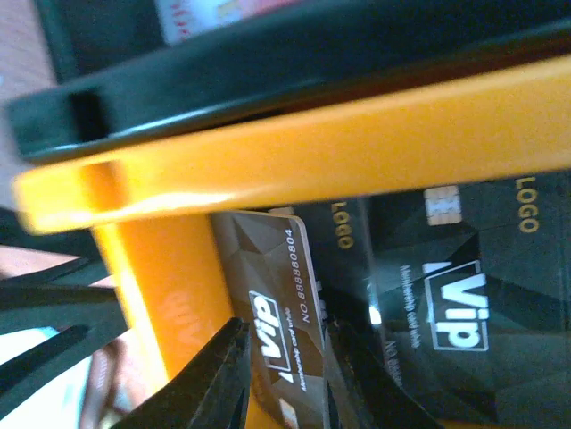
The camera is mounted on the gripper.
State the lateral offset of the yellow bin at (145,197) with respect to the gripper tips. Give it in centimetres. Left 2.0 centimetres.
Robot, how far up or down in your own frame do you need to shift to line up with the yellow bin? Give it in centimetres. Up 5.3 centimetres.
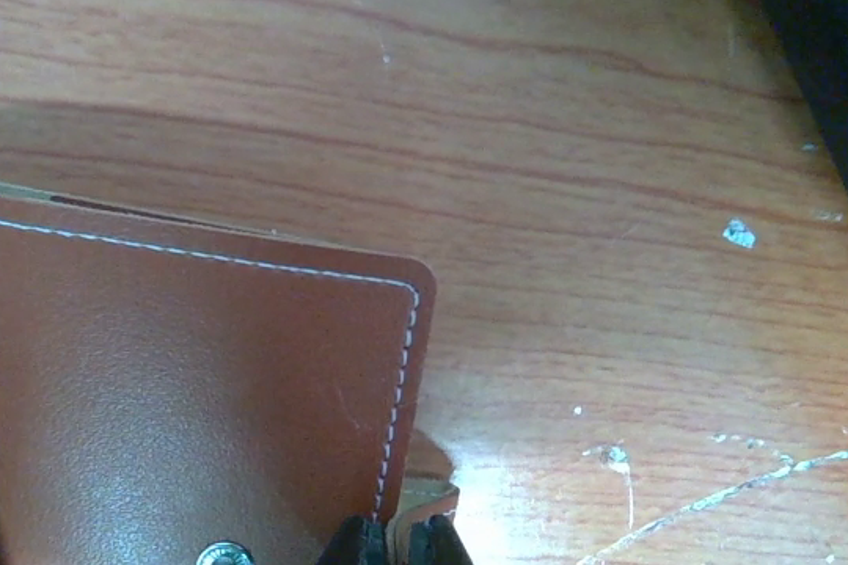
State the lateral offset of the brown card holder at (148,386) with respect to the gripper tips. Give it in centimetres. Left 4.0 centimetres.
Robot, how far up or down in your own frame do you need to shift to line up with the brown card holder? Give it in centimetres. Up 2.1 centimetres.
